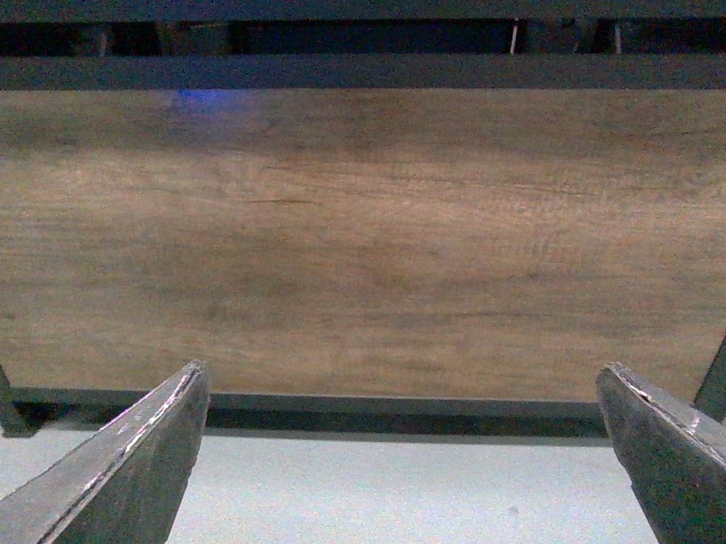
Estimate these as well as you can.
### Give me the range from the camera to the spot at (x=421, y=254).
50 centimeters from the camera.

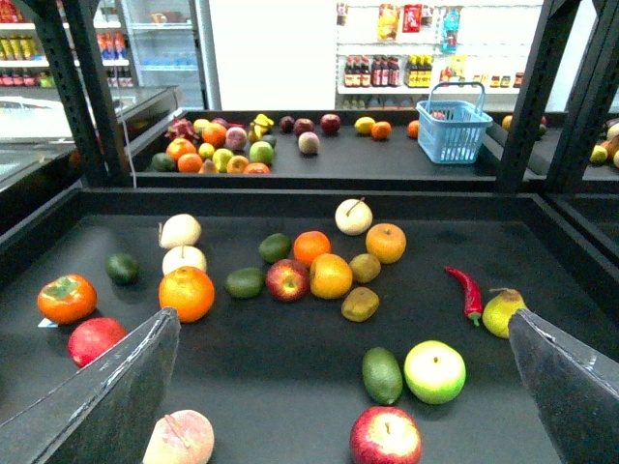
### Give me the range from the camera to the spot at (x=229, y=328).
70 centimeters from the camera.

